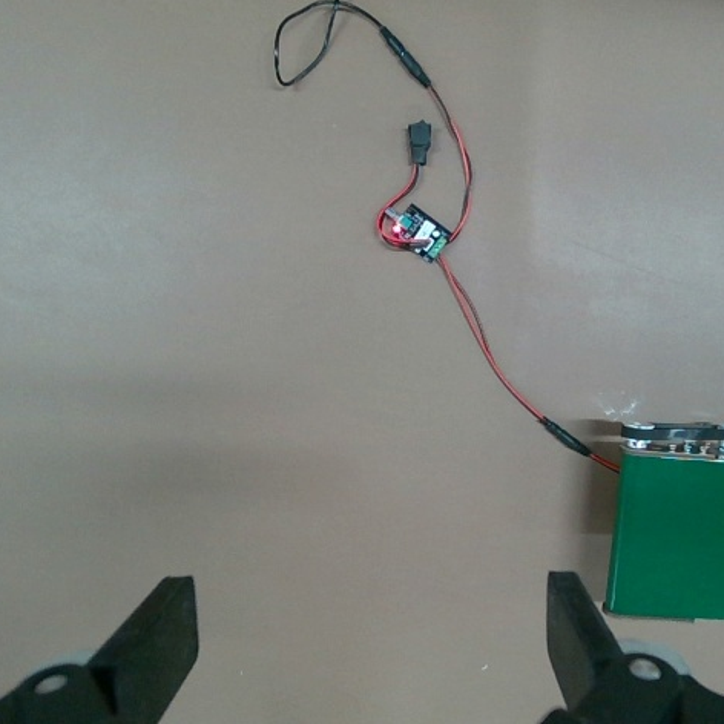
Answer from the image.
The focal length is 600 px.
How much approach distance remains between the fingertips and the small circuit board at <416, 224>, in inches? 16.4 inches
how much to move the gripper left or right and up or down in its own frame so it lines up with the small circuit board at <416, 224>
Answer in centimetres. right by 1.3 centimetres, up by 15.7 centimetres
